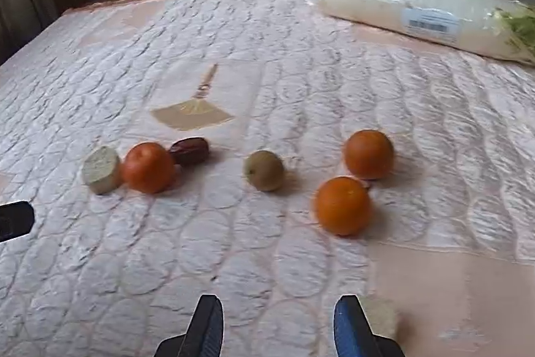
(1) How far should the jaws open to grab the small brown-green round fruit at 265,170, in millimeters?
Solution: 26 millimeters, roughly.
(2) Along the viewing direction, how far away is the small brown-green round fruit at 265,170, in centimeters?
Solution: I'd say 22.4 centimeters.
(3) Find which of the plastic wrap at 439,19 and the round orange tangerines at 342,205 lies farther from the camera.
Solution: Farther: the plastic wrap
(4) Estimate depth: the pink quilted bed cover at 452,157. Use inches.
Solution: Roughly 9.6 inches.
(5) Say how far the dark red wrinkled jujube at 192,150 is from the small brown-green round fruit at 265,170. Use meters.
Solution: It's about 0.060 meters.
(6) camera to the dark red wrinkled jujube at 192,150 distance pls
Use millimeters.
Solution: Somewhere near 252 millimeters.
